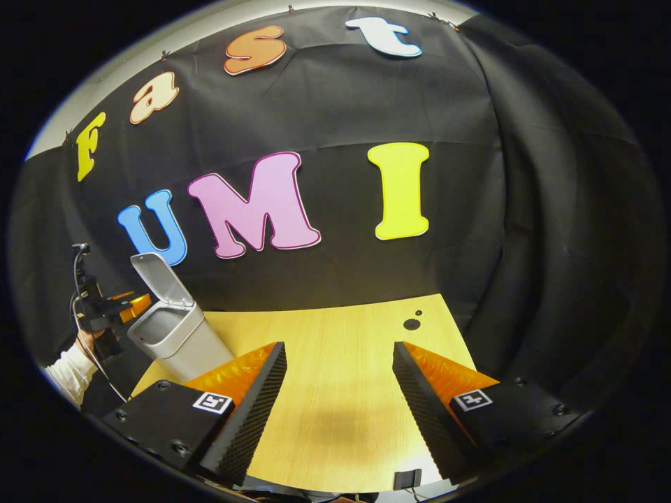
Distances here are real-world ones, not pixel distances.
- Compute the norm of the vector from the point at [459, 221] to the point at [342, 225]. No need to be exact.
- 348 millimetres
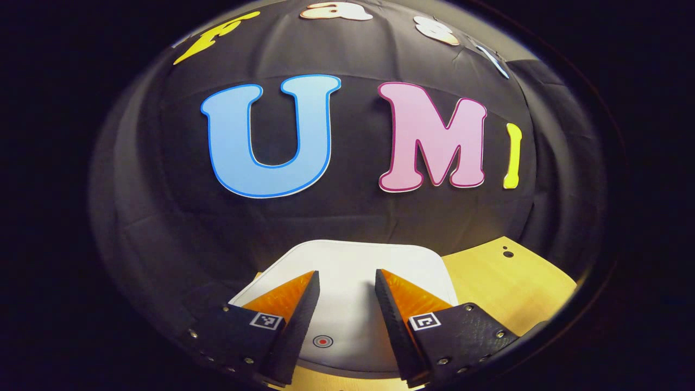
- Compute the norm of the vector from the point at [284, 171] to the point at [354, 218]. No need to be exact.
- 205 millimetres
